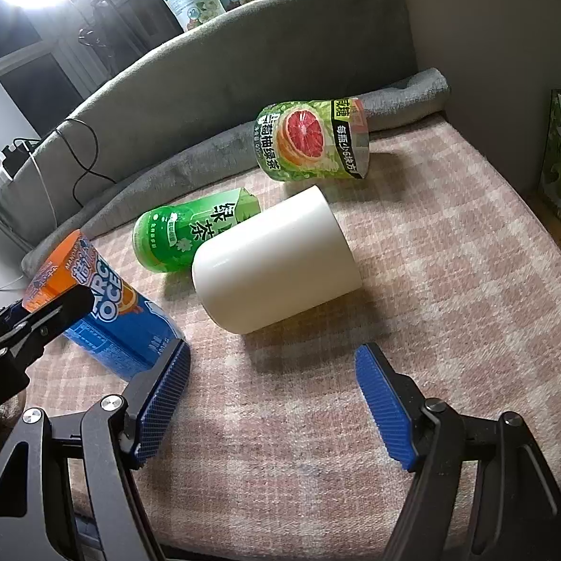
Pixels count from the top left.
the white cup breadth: 0.07m
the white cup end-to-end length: 0.09m
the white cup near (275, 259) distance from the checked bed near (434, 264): 0.12m
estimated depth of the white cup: 0.16m
